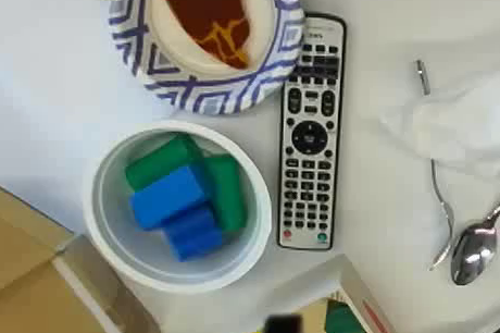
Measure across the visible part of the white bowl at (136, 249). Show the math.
Physical size ≈ 15.3 cm
Edges: (120, 141), (237, 279)
Size in pixels = √((237 − 120)² + (279 − 141)²) = 181 px
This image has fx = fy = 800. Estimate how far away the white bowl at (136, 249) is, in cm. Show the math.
Depth = focal length × physical size ÷ size in pixels = 800 × 15.3 ÷ 181 = 67.6 cm
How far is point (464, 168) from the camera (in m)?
0.71
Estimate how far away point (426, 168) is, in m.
0.71
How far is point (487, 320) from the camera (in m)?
0.79
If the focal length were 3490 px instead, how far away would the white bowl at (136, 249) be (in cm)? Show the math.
Depth = focal length × physical size ÷ size in pixels = 3490 × 15.3 ÷ 181 = 295.0 cm
